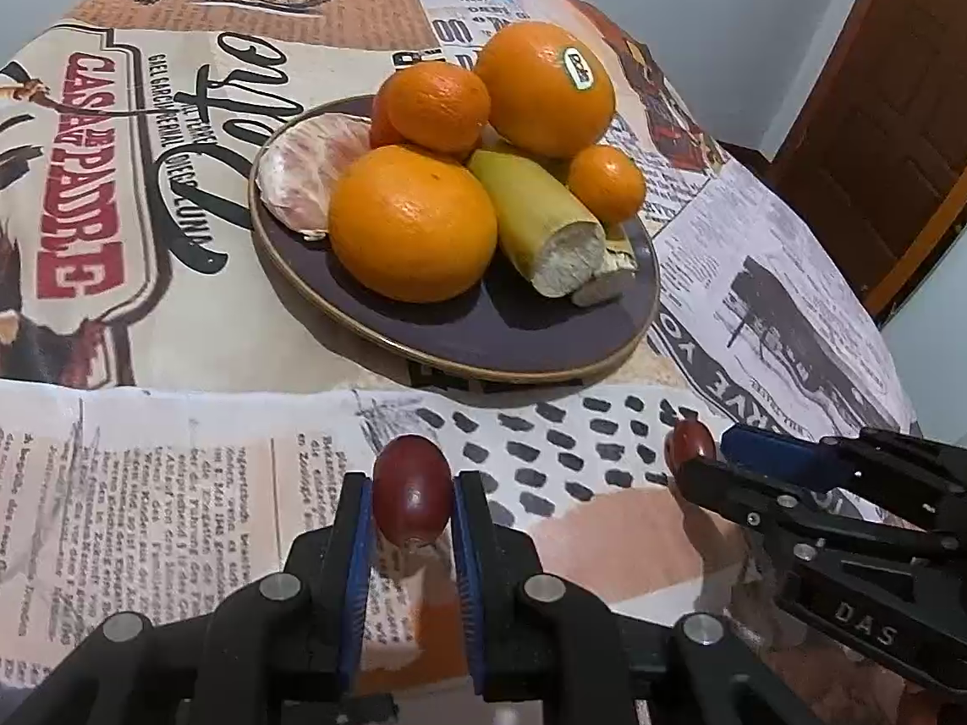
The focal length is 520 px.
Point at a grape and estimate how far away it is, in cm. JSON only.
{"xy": [411, 501], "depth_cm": 11.7}
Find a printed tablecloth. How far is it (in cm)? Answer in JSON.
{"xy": [77, 420], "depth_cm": 14.6}
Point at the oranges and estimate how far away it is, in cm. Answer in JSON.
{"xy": [413, 223], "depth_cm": 16.5}
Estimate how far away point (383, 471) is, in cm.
12.2
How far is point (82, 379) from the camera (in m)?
0.154
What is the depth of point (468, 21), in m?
0.416
